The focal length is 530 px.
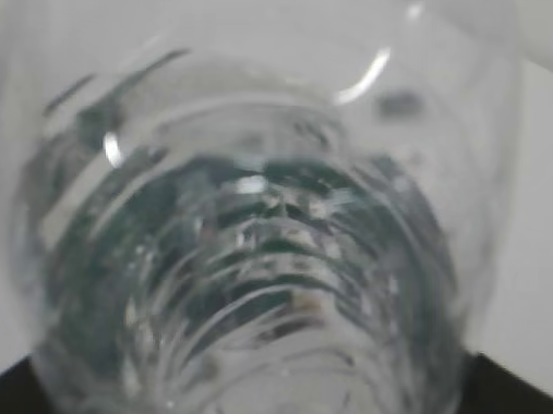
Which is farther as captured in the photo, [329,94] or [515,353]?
[329,94]

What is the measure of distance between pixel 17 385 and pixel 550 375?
27.2 cm

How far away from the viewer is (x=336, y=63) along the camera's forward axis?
360 millimetres

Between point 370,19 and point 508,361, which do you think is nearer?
point 508,361

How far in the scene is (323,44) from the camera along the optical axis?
360 mm

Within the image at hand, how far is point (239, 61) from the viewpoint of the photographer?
350 mm

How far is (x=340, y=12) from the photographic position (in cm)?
35.9

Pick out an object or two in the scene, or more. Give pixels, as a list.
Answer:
- bottle [251, 259]

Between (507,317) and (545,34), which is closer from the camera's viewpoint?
(507,317)

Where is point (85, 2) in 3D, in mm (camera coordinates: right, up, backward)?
(-124, 132, -336)

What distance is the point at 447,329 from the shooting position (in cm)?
27.7

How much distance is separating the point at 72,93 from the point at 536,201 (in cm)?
29.9

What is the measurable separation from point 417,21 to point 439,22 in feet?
0.05

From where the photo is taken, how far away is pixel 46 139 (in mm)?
266

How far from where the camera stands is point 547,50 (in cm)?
46.7

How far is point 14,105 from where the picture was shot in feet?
0.90

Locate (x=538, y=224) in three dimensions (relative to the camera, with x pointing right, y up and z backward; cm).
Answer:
(16.5, -1.1, -34.9)

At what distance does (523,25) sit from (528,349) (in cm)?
30.0
